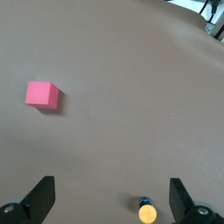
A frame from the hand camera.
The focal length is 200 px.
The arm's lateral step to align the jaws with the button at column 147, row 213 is 6 cm right.
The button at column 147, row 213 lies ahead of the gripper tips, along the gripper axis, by 24 cm.
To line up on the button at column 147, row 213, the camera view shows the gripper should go down.
